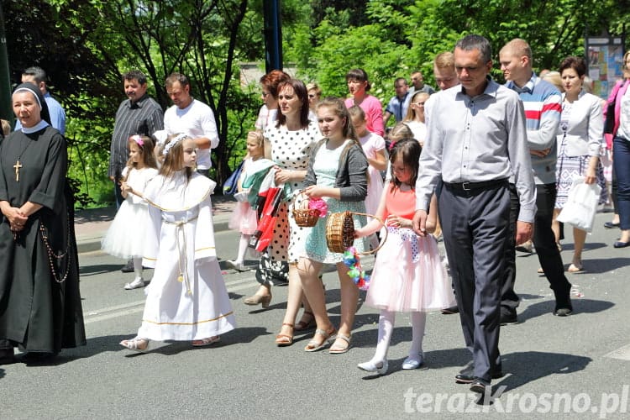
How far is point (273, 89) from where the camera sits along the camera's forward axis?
884cm

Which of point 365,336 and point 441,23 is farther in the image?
point 441,23

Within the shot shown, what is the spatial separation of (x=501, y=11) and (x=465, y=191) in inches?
713

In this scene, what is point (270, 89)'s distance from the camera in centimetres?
887

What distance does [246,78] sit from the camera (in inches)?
898

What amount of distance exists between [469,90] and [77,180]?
45.0 feet

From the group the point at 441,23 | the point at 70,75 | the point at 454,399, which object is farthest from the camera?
the point at 441,23

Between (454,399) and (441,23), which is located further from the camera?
(441,23)

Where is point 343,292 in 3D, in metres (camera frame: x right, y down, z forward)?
(0.20, 0.58, 6.69)

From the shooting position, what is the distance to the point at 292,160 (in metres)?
7.30

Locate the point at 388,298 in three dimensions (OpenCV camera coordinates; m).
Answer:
(0.45, 0.55, 5.86)

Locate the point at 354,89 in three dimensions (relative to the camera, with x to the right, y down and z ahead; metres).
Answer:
(0.42, -1.25, 9.91)

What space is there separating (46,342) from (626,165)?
669 centimetres

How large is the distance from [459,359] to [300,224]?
4.46ft

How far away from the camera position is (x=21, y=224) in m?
6.55

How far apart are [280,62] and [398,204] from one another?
33.1 feet

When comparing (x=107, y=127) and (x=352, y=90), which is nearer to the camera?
(x=352, y=90)

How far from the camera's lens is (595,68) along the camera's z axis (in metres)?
21.5

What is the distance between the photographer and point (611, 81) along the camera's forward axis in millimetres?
21906

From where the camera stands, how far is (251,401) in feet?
18.0

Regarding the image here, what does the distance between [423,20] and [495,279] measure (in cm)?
1928

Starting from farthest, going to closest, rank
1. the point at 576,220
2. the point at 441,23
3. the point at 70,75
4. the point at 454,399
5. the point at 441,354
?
the point at 441,23, the point at 70,75, the point at 576,220, the point at 441,354, the point at 454,399

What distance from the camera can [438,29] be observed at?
2319 centimetres
